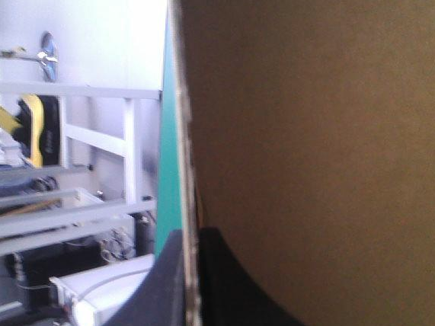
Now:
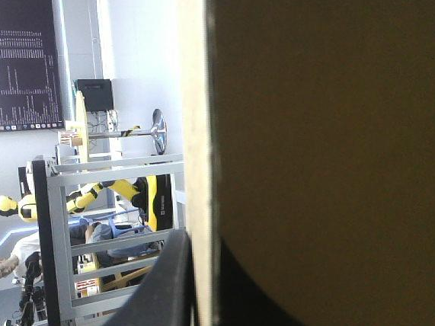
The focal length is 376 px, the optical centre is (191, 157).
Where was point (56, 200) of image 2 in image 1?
out of view
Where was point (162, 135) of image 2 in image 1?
[52, 64]
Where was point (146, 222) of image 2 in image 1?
[29, 160]
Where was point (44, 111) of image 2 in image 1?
out of view
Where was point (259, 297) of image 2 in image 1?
on the gripper
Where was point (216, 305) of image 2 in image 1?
on the gripper
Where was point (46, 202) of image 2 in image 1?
out of view
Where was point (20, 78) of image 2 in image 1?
out of view
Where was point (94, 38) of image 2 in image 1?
out of view
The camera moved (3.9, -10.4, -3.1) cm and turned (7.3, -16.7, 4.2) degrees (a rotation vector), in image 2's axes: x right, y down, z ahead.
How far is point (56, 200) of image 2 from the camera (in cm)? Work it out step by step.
Same point in image 1: out of view, so can't triangulate
Depth by eye ≈ 158.9 cm
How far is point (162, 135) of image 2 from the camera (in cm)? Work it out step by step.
Same point in image 1: (52, 64)
Lens distortion: small
Without the rotation = (52, 64) rotated by (-7.3, 16.7, -4.2) degrees = (165, 124)
Shift in y = 124 - 135 = -11 px
Pixels from centre = 124 - 157 = -33 px
Depth = (focal length * move down - pixels from centre * move ahead) / shift = (376 * (-10.4) - (-33) * (-3.1)) / (-11) = (-3910.4 - 102.3) / (-11) = -4012.7 / (-11) = 364.8 cm
